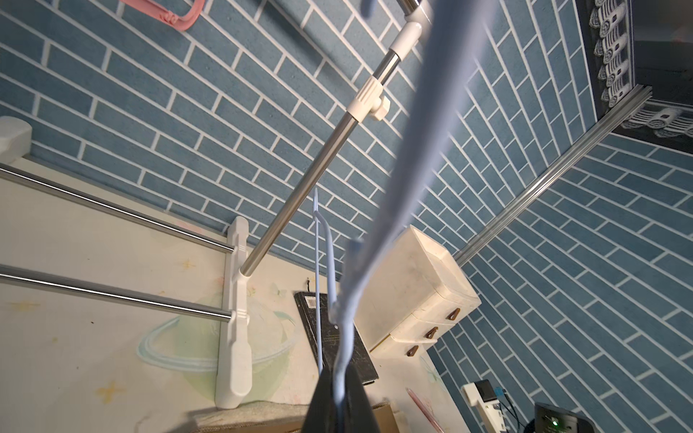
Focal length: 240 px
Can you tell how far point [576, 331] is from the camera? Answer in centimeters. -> About 63.5cm
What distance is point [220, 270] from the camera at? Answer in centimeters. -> About 48.9cm
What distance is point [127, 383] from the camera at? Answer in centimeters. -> About 28.0cm
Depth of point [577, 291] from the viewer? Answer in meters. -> About 0.660m
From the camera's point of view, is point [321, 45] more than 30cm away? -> Yes
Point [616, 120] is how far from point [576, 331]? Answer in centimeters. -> About 56.9cm
